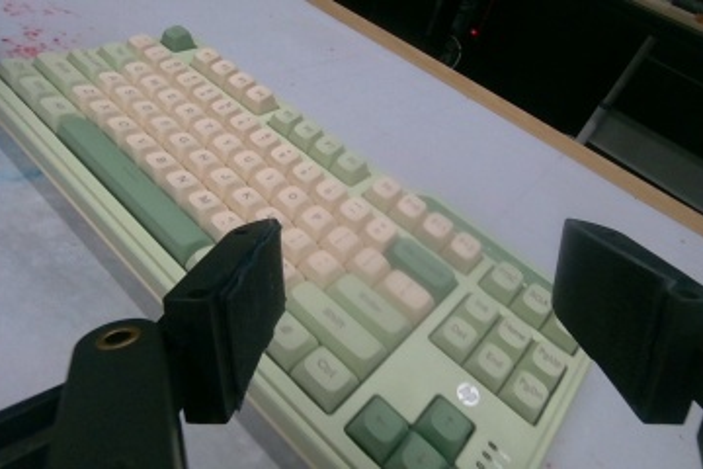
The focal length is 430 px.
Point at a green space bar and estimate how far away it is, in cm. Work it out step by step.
Pixel: (149, 204)
Edges: (119, 198), (143, 175)
Span in pixels = sqrt((143 - 119)**2 + (198 - 175)**2) = 33 px
Real span ~ 1.6 cm
Depth = focal length * real span / span in pixels = 430 * 1.6 / 33 = 20.8 cm
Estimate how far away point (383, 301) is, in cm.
19.7
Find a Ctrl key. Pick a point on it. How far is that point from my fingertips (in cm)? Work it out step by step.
Where the fingertips would meet: pixel (419, 259), depth ~ 11.2 cm
Ctrl key: pixel (321, 376), depth ~ 16.6 cm
Forward = object depth - fingertip depth = 16.6 - 11.2 = 5.4 cm
Right of the fingertips ~ -3.4 cm
Down from the fingertips ~ 4.9 cm
Distance = sqrt(forward**2 + right**2 + down**2) = sqrt(5.4**2 + (-3.4)**2 + 4.9**2) = 8.0 cm
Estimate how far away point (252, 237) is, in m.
0.089
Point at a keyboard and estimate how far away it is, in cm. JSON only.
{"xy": [424, 364], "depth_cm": 18.7}
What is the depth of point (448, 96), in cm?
45.4
